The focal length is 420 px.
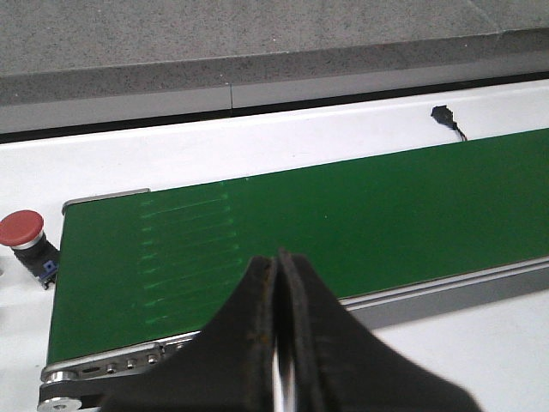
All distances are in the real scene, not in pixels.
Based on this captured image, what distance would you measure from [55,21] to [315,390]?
645 mm

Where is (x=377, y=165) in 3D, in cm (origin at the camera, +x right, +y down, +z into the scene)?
(10.5, -2.2, 43.3)

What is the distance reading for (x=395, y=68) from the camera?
588 millimetres

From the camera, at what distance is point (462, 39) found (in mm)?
572

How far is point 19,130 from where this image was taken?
1.802 feet

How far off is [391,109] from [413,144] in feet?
0.26

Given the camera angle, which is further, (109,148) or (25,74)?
(109,148)

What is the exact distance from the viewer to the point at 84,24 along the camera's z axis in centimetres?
57.1

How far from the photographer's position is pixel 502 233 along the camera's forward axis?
37.4 centimetres

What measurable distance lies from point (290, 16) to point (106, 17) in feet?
0.84

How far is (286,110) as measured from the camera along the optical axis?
0.61 metres

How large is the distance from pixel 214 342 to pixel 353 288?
28.0cm

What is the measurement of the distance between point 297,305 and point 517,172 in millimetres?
413

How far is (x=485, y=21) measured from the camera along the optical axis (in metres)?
0.60

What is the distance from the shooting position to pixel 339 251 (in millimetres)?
362

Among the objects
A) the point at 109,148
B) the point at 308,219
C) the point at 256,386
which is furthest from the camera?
the point at 109,148

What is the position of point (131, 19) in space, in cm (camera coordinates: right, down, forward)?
(-19.8, -23.2, 58.6)

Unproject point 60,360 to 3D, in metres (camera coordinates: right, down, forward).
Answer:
(-0.150, 0.121, 0.297)

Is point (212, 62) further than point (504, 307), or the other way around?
point (212, 62)

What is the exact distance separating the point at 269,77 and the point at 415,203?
0.27 m

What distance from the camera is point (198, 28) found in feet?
1.88

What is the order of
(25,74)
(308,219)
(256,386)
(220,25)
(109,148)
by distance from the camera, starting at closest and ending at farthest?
(256,386) < (308,219) < (25,74) < (109,148) < (220,25)

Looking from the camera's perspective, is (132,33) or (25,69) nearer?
(25,69)
